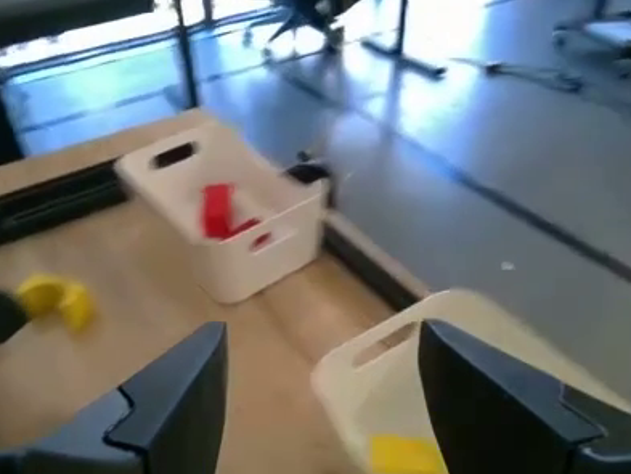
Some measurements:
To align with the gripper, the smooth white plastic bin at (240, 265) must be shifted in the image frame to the right.
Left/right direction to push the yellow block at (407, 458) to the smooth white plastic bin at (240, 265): left.
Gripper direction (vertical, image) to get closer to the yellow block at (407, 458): down.
